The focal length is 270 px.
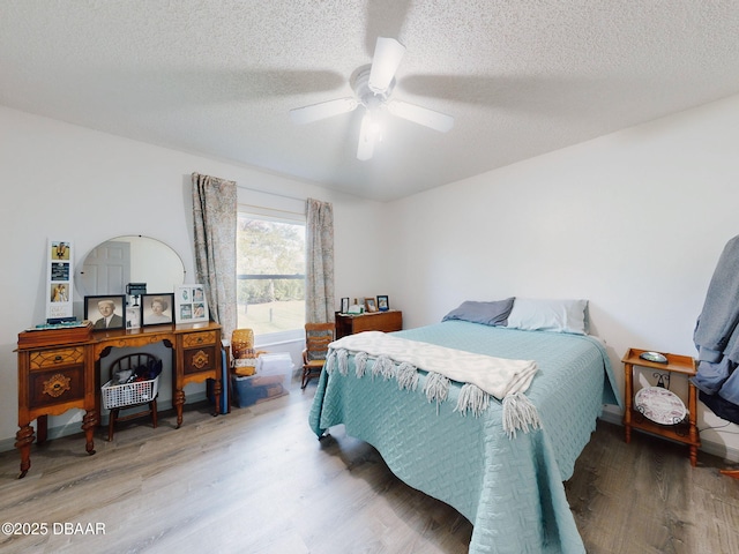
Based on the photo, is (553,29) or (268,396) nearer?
(553,29)

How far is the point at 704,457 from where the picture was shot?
1.88 meters

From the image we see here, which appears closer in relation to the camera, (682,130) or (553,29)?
(553,29)

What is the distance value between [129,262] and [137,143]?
3.56 ft

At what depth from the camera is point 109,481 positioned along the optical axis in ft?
5.51

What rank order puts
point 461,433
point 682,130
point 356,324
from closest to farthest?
point 461,433 → point 682,130 → point 356,324

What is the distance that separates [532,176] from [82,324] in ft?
13.4

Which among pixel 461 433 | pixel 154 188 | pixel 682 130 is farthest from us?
pixel 154 188

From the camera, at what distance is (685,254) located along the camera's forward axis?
2043 mm

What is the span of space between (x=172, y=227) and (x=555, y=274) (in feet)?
12.4

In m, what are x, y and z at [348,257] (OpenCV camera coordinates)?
(-0.31, -0.28, 3.99)

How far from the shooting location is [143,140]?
2.48 metres

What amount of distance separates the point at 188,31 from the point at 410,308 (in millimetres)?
3572

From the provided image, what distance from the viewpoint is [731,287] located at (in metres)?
1.67

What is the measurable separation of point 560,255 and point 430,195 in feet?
5.92

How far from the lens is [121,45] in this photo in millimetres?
1452

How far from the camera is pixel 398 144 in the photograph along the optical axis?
252cm

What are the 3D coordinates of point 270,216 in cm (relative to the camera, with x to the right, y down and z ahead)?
(-119, -73, 331)

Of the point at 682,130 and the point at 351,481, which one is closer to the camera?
the point at 351,481

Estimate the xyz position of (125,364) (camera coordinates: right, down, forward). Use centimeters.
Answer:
(-214, 76, 240)

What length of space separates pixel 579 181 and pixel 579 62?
4.24 feet

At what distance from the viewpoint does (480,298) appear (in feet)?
10.7

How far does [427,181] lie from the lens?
11.5 ft
